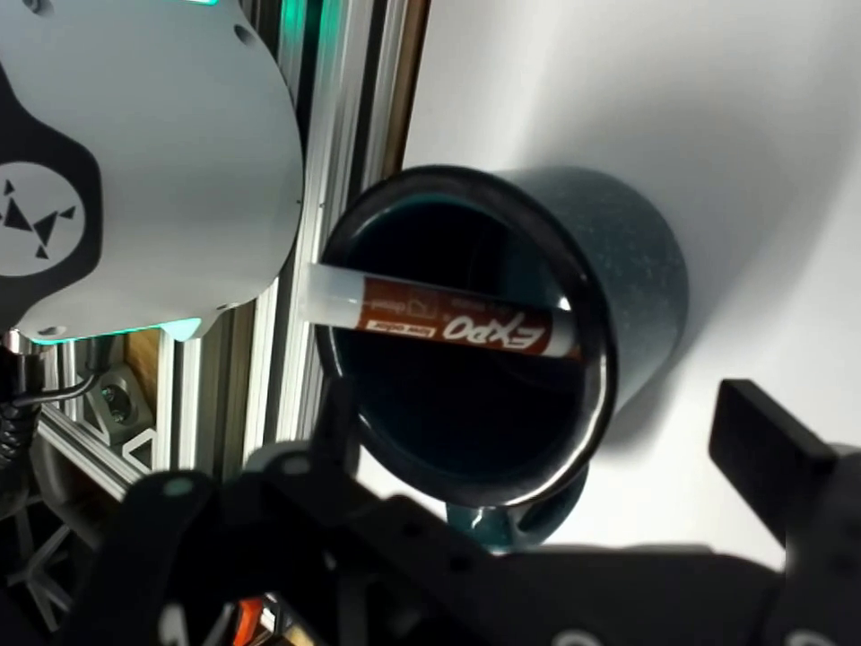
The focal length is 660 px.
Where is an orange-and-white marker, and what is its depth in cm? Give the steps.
Pixel: (353, 299)
Endpoints: (437, 340), (444, 288)
Apparent size = sqrt((444 - 437)^2 + (340 - 288)^2) = 52 px
Physical size: about 1.7 cm
Distance = focal length * physical size / apparent size = 660 * 1.7 / 52 = 21.6 cm
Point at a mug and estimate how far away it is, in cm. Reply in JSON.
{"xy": [481, 420], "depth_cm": 23.6}
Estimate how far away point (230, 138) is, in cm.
25.1
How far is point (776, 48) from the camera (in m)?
0.205
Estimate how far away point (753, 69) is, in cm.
20.9
